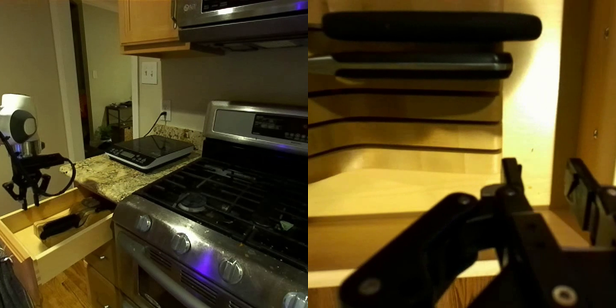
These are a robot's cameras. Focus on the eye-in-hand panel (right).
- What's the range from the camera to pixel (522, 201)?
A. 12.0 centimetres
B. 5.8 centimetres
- A. 12.0 centimetres
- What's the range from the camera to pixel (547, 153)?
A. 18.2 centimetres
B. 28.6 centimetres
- B. 28.6 centimetres
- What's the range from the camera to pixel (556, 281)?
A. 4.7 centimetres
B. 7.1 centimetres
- B. 7.1 centimetres
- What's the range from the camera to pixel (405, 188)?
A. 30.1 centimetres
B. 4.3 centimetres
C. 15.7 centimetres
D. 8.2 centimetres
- A. 30.1 centimetres
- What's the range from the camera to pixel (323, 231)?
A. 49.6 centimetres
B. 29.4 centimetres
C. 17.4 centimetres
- B. 29.4 centimetres
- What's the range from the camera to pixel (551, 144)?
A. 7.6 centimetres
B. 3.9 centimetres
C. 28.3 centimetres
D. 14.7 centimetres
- C. 28.3 centimetres
